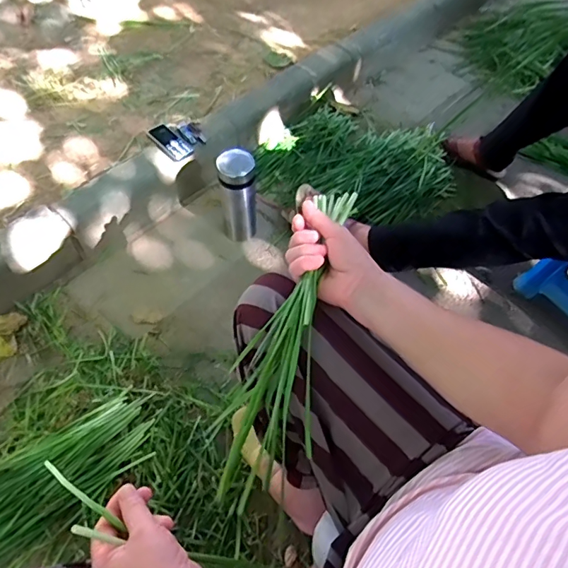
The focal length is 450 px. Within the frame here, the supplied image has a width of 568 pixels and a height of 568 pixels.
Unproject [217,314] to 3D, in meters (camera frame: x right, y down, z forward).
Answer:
(-0.151, 0.070, 1.037)

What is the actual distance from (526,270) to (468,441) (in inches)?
32.32

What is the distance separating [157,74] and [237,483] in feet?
4.037

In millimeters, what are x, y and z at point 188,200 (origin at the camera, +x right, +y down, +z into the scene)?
(-261, -228, 1237)

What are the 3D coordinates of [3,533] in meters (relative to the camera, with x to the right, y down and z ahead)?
(-0.469, 0.417, 0.759)

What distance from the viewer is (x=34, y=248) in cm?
98.8

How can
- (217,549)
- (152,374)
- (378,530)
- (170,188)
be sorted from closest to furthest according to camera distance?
(378,530)
(217,549)
(152,374)
(170,188)

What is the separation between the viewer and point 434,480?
0.429m

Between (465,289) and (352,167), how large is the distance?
428 millimetres

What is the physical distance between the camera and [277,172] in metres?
1.308

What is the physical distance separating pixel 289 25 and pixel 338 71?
1.176ft

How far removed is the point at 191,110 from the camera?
4.403 feet

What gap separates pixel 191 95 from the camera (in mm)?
1393

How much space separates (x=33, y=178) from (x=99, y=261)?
0.278 meters

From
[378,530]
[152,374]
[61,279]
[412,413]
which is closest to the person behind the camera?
[378,530]

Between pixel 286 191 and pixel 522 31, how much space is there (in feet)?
3.885

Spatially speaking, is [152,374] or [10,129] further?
[10,129]

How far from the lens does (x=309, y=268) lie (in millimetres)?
514

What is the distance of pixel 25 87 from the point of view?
1.340 metres

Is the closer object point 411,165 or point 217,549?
point 217,549

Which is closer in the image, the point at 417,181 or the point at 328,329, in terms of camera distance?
the point at 328,329

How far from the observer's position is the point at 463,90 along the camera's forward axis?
167.1 cm

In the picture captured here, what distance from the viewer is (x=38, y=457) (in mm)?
803
